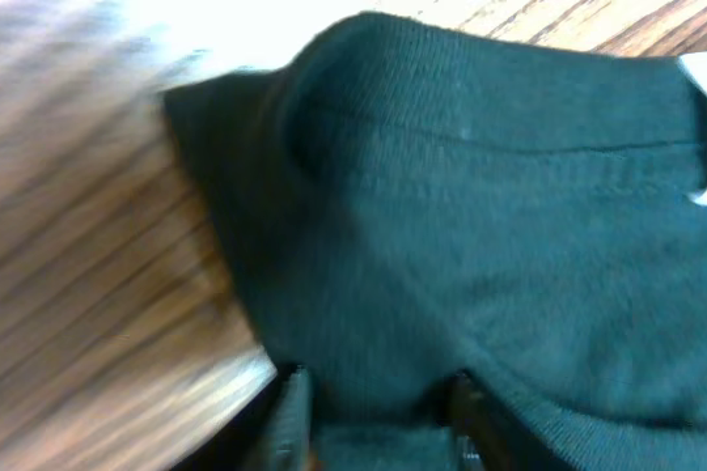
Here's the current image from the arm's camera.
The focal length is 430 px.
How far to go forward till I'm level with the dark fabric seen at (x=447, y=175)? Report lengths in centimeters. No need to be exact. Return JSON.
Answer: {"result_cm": 3}
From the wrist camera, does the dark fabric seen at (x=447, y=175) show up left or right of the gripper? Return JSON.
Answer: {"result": "right"}
